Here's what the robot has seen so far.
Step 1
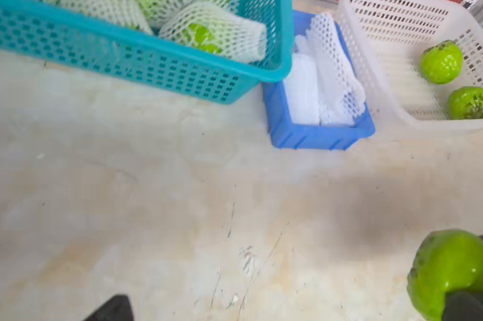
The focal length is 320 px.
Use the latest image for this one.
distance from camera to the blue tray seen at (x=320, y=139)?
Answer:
16.0 in
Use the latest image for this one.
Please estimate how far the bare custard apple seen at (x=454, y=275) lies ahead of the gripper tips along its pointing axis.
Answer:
4.0 in
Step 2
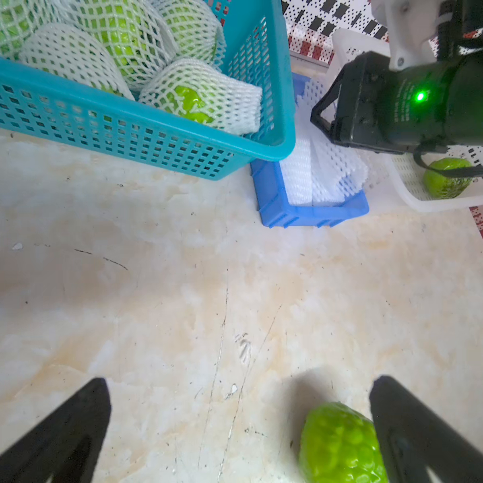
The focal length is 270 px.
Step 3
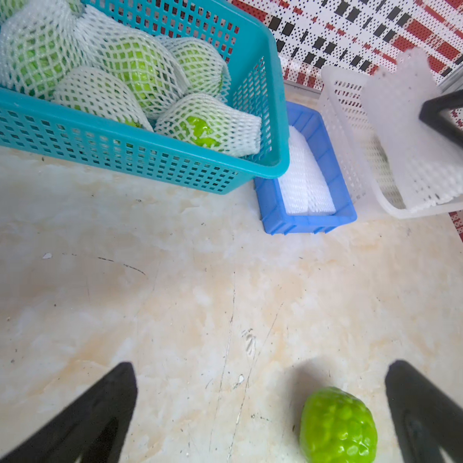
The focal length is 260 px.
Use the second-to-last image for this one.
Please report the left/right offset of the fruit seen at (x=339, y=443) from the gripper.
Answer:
3.2 in right
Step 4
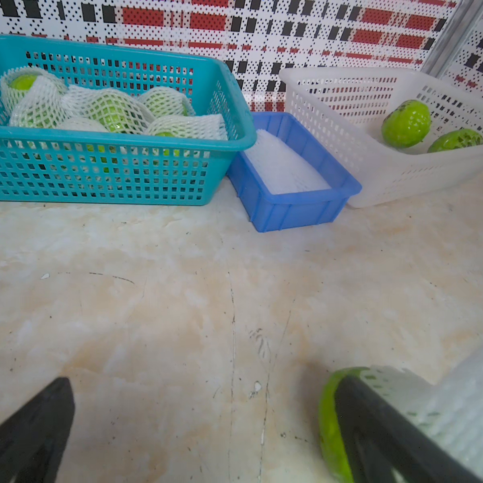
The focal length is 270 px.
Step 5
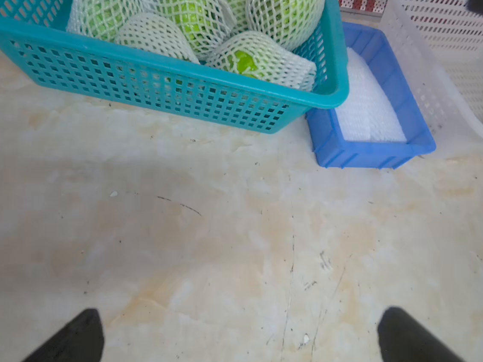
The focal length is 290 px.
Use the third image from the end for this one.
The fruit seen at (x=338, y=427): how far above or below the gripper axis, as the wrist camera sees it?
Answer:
6.9 in down
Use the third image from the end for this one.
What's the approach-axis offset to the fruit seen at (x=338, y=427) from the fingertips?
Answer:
3.0 in
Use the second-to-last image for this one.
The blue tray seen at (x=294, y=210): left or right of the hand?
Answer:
right
